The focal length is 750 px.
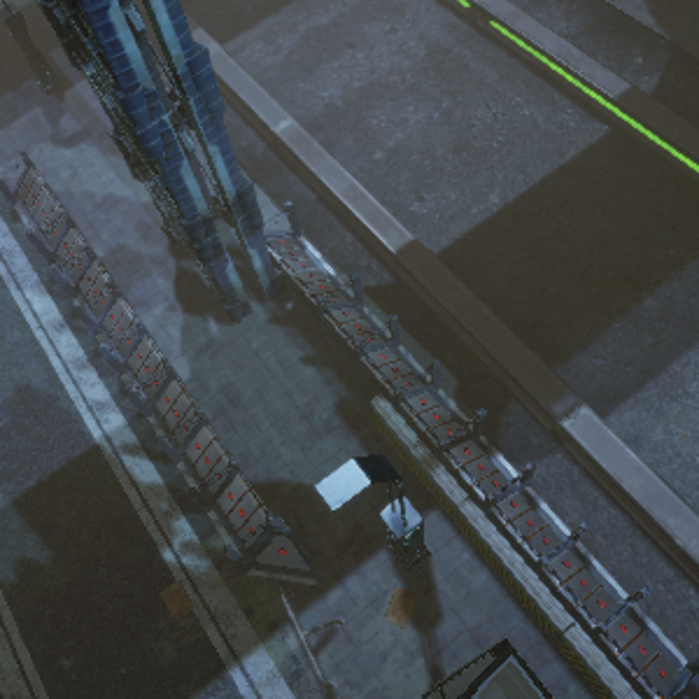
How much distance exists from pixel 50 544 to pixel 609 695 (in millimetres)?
9961

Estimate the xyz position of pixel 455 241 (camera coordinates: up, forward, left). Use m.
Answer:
(2.58, 17.42, -2.42)

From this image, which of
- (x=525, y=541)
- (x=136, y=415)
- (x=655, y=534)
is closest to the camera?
(x=525, y=541)

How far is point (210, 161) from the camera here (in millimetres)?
11835

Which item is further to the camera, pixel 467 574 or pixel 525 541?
pixel 467 574

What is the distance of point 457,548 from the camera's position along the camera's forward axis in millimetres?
13427

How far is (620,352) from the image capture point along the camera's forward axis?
52.1 ft

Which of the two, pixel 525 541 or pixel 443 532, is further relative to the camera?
pixel 443 532

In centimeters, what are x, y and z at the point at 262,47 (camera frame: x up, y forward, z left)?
(877, 2087, 256)

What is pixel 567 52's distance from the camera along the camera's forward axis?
18.6 metres

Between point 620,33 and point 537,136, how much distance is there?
3.46 m

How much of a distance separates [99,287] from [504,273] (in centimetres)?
898

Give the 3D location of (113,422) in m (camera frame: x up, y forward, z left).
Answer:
(-1.45, 15.06, 4.87)

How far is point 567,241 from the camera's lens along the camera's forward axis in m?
17.1

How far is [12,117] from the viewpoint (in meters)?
19.2

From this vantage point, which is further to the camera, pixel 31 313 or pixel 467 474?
pixel 31 313

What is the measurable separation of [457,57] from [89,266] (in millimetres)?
11291

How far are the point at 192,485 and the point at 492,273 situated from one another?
803 cm

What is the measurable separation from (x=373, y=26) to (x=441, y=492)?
13868 millimetres

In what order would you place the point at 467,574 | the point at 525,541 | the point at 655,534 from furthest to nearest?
the point at 655,534 > the point at 467,574 > the point at 525,541

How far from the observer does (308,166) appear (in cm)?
1789

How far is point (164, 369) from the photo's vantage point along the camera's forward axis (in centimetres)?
1415

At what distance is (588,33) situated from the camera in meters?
19.3
